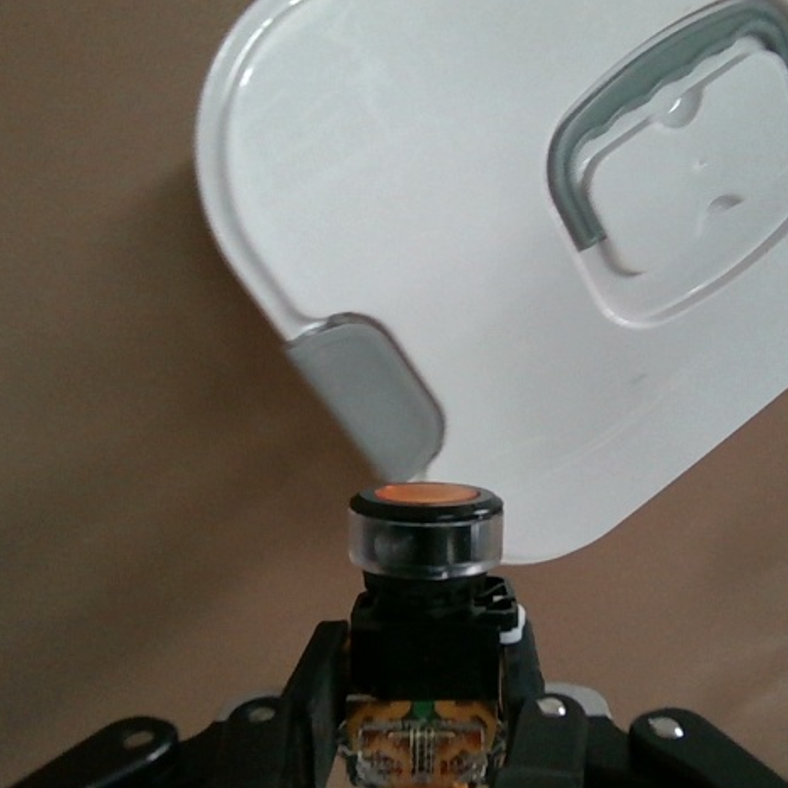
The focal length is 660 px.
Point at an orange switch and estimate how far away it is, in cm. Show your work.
Location: (424, 557)
Opposite edges: (350, 530), (501, 530)
Size in pixels = 501 - 350 = 151 px
Actual size ≈ 3.4 cm
Distance from the camera = focal length * actual size / size in pixels = 660 * 3.4 / 151 = 14.9 cm
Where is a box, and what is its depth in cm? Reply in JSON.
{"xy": [596, 252], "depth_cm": 24.9}
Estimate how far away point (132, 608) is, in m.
0.373
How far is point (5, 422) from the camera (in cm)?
32.4
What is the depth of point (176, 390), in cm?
34.9
